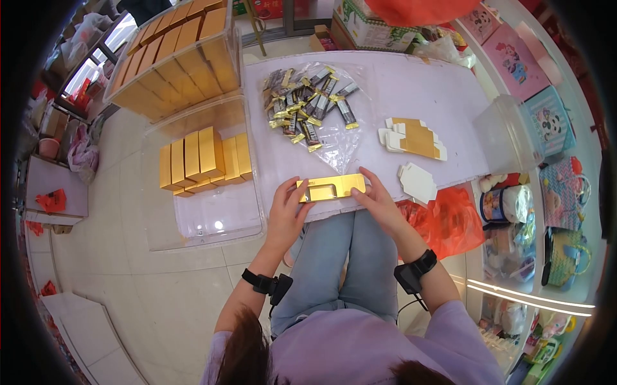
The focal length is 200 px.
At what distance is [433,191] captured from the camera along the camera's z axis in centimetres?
45.1

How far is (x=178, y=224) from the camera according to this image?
1.336 feet

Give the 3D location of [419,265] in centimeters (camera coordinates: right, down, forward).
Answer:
(20.3, 13.8, 32.5)

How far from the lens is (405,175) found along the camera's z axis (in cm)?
45.2

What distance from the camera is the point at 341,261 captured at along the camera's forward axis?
1.615 ft

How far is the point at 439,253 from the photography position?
812mm

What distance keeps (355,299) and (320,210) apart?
0.279 metres

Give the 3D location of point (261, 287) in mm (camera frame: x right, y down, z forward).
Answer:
(-101, 178, 337)

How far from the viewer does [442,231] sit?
0.863 metres

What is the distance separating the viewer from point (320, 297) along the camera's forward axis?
46.7 cm

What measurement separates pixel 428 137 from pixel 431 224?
2.043 feet

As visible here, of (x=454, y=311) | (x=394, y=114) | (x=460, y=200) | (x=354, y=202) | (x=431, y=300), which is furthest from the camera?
(x=460, y=200)

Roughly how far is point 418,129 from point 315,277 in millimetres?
485

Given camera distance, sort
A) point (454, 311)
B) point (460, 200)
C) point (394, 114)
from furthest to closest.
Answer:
1. point (460, 200)
2. point (394, 114)
3. point (454, 311)

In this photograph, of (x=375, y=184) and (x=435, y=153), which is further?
(x=435, y=153)

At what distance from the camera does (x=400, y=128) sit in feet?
1.489

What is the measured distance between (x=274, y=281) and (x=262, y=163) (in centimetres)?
26.2

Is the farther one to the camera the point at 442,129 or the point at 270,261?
the point at 442,129

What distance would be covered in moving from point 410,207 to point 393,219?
55.4 centimetres

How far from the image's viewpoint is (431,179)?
452mm

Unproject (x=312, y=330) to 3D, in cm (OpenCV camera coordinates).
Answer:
(-0.5, 25.2, 30.2)

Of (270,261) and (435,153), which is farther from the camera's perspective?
(435,153)

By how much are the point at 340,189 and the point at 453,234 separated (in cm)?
76.7
